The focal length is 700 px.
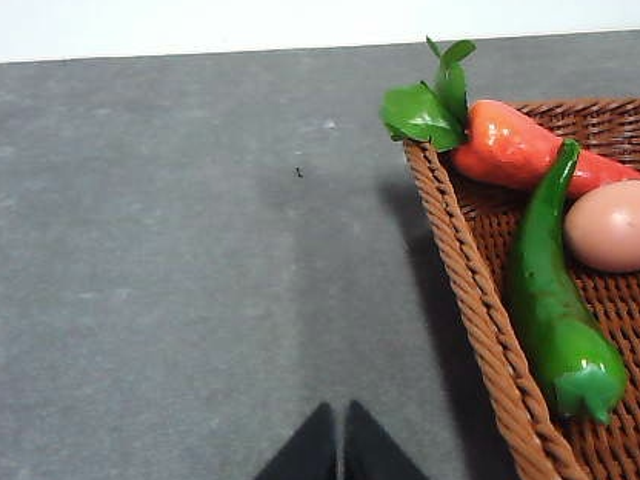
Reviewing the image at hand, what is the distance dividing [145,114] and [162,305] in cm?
27.6

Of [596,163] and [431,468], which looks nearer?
[431,468]

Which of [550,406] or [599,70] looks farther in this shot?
[599,70]

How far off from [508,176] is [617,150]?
0.081 meters

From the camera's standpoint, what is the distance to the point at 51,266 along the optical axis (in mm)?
397

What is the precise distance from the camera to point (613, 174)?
0.370 m

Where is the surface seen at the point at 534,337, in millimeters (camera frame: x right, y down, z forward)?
(81, 37, 262)

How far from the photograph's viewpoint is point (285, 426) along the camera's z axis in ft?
0.941

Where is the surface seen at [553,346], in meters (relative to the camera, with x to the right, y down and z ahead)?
(0.084, 0.039, 0.250)

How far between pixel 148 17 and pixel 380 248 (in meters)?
0.432

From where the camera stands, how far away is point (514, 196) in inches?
15.94

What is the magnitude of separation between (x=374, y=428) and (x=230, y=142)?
0.446 metres

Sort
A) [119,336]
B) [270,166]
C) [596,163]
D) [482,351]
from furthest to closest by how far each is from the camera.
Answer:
1. [270,166]
2. [596,163]
3. [119,336]
4. [482,351]

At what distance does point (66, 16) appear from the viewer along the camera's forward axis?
2.295 feet

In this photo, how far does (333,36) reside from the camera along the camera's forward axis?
72.8 cm

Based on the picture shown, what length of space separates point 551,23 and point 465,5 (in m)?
0.098

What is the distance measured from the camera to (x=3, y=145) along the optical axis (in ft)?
1.784

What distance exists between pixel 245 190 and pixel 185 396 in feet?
0.631

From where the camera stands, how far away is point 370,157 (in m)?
0.503

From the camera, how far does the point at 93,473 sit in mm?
272

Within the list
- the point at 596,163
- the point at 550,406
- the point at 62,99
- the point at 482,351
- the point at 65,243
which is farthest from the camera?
the point at 62,99

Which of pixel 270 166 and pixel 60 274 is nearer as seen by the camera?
pixel 60 274

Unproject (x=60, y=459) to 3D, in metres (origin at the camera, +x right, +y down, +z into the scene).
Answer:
(-0.102, 0.087, 0.278)
